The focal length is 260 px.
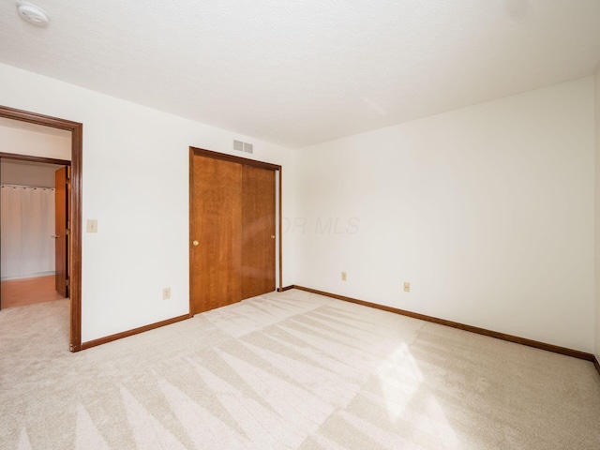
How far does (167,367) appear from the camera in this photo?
6.89 feet

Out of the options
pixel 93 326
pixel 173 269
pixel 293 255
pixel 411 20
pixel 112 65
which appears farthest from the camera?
pixel 293 255

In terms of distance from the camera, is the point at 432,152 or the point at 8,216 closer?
the point at 432,152

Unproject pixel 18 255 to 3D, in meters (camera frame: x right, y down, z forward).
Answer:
(-5.95, 0.64, 5.42)

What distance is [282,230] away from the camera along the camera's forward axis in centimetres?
443

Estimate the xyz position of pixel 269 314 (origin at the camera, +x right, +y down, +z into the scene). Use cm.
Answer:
(-39, 115, 330)

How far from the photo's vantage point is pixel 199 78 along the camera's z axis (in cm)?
226

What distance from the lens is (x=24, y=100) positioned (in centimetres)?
215

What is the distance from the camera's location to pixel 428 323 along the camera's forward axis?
9.92 feet

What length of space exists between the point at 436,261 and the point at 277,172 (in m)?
2.74

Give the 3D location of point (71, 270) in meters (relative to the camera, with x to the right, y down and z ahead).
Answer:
(-2.10, 0.42, 2.36)

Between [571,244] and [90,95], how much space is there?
470 centimetres

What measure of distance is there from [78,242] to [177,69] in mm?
1810

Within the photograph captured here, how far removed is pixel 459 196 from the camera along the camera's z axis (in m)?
2.88

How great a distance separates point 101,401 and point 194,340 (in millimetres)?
916

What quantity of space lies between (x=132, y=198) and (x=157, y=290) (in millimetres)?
1055

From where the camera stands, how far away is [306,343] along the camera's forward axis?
8.25 feet

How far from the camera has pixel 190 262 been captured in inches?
126

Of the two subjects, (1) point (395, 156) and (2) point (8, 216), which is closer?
(1) point (395, 156)

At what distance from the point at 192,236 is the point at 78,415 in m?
1.94

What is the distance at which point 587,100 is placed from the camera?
224cm

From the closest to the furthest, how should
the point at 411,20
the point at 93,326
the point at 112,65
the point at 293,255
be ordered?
the point at 411,20 → the point at 112,65 → the point at 93,326 → the point at 293,255

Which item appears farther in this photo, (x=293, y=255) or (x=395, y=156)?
(x=293, y=255)
